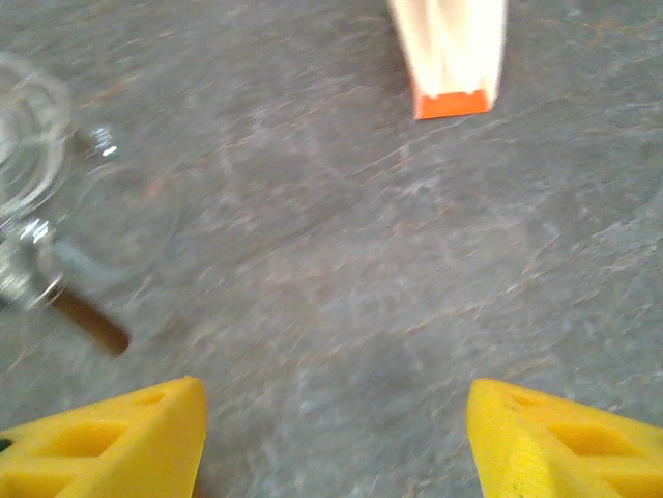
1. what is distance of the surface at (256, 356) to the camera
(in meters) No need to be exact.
0.28
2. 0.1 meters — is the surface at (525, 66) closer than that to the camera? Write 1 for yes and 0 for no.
0
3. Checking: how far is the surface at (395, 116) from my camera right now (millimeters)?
303
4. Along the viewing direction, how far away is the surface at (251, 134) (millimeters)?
315
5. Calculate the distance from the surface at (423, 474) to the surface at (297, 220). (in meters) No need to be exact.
0.18
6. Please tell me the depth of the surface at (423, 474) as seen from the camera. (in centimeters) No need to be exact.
25
